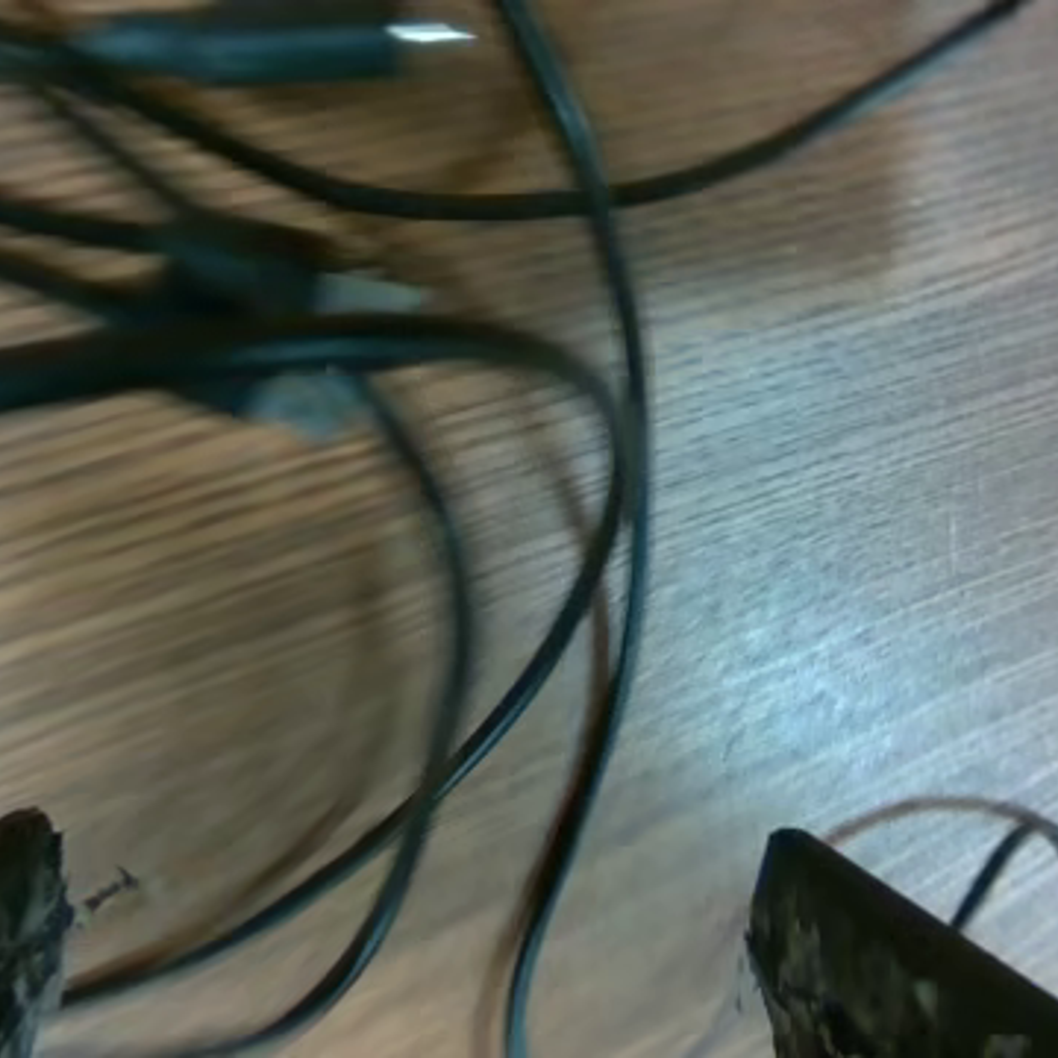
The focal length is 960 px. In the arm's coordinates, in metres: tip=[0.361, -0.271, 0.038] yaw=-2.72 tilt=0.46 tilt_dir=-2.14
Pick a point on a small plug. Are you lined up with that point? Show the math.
Small plug: at (233, 42)
Going straight down, the gripper lands at: (284, 693)
Error right in the image ≈ -0.006 m
Error up in the image ≈ 0.087 m
Image right, in the arm's axes = (cos(yaw), sin(yaw)) = (cos(-2.72), sin(-2.72)) = (-0.912, -0.409)
Image up, in the arm's axes = (-sin(yaw), cos(yaw)) = (0.409, -0.912)
Move = error right × image right + error up × image up = -0.006 × (-0.912, -0.409) + 0.087 × (0.409, -0.912) = (0.041, -0.077) m
Goal = tip + move = (0.361, -0.271) + (0.041, -0.077) = (0.402, -0.348) m
Length of the move = √(0.041² + (-0.077)²) = 0.087 m
Lined up (within 0.02 m)? 0.087 ≥ 0.02, so no
